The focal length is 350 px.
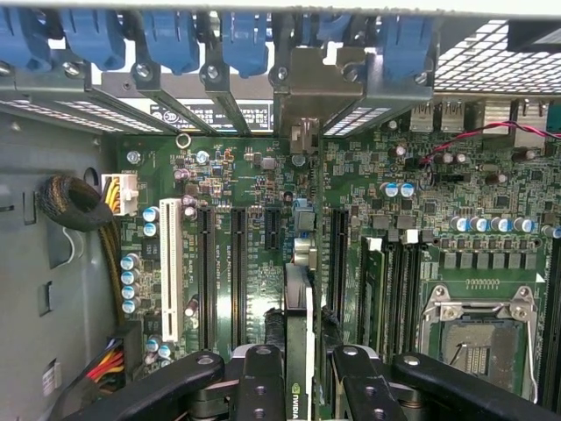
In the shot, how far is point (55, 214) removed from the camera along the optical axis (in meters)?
0.148

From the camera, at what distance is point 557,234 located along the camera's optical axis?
21.5cm

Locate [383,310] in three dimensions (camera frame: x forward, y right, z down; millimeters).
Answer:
(220, 66, 61)

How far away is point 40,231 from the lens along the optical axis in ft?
0.502

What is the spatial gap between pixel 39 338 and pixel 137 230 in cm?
7.7

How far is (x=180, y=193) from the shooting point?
211mm

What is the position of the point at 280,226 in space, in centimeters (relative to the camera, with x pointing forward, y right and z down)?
(21.2, 0.0, 0.7)

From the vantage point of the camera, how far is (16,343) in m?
0.140

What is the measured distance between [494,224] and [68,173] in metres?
0.246

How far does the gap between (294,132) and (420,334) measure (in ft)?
0.509

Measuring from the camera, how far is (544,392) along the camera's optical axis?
0.750ft

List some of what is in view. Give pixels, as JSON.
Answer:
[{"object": "gpu", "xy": [298, 325]}]

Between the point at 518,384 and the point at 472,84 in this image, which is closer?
the point at 472,84

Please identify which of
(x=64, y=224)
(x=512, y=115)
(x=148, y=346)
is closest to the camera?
(x=64, y=224)

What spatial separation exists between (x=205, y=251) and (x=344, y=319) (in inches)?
3.88

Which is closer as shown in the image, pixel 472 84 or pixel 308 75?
pixel 308 75

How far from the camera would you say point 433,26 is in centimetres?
8.9

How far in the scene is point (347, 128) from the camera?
171mm
